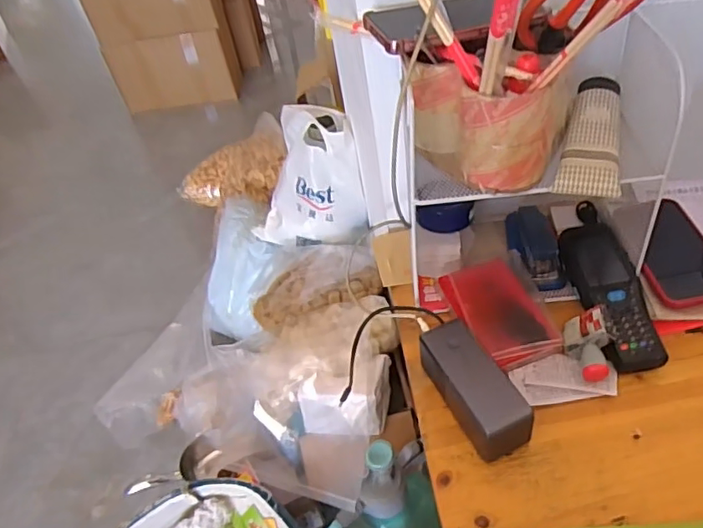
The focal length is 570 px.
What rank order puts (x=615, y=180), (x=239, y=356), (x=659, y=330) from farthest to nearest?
(x=239, y=356), (x=659, y=330), (x=615, y=180)

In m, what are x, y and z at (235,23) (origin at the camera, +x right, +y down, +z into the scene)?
(-0.382, -0.809, 2.056)

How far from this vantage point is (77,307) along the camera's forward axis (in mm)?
1438

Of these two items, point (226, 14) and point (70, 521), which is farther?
point (226, 14)

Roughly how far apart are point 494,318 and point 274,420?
1.394 feet

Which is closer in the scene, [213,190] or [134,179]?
[213,190]

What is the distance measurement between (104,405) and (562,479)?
103.7 cm

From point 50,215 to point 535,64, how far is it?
1.54m

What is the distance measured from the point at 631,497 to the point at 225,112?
74.25 inches

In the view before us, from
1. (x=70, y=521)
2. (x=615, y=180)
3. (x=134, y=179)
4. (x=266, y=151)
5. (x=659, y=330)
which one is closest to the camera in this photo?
(x=615, y=180)

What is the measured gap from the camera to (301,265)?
1032 millimetres

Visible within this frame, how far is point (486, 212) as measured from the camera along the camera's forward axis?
2.386ft

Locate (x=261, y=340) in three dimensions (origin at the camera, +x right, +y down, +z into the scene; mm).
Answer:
(-146, 132, 962)

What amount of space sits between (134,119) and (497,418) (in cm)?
196.6

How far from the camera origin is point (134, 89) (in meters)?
2.01

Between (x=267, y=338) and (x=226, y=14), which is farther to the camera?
(x=226, y=14)

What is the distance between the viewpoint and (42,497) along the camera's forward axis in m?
1.11

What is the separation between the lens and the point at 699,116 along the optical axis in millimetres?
667

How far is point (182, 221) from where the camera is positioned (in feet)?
6.03

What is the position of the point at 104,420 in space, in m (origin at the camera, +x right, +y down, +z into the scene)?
(-0.496, 0.325, 1.191)

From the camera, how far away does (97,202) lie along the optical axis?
5.793 ft

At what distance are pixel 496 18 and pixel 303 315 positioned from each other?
2.157 feet

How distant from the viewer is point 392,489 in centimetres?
75.6
